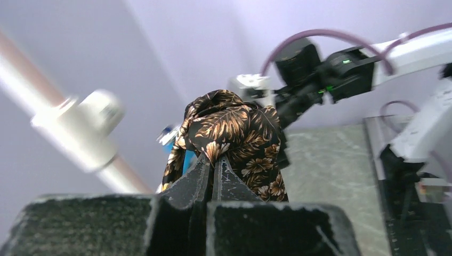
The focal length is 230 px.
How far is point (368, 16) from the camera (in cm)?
62.4
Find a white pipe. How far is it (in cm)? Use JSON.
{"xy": [60, 120], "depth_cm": 18.1}
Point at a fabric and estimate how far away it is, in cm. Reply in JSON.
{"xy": [229, 127], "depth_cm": 13.2}
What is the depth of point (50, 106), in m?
0.181
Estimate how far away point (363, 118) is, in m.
0.858
